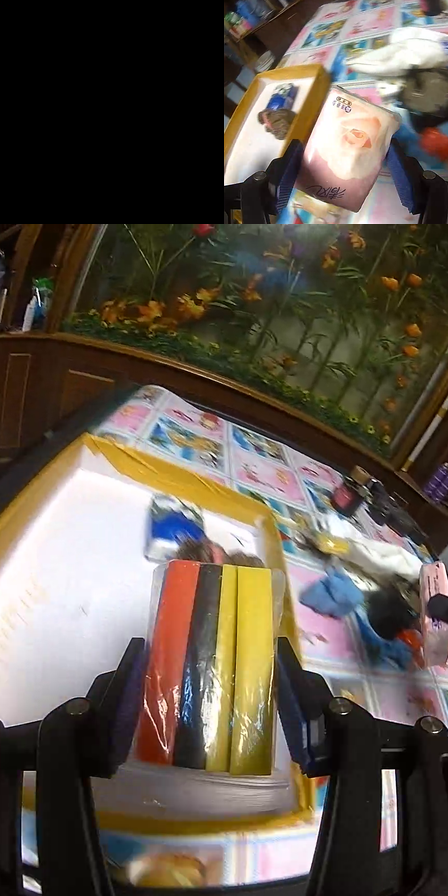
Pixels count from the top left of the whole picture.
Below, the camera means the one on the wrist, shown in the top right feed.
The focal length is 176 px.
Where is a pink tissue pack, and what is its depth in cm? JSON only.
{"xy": [348, 152], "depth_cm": 9.9}
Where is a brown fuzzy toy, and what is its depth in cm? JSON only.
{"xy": [278, 120], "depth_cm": 29.2}
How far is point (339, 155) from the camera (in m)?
0.098
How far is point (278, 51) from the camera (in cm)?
174.4
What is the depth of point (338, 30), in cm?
47.7
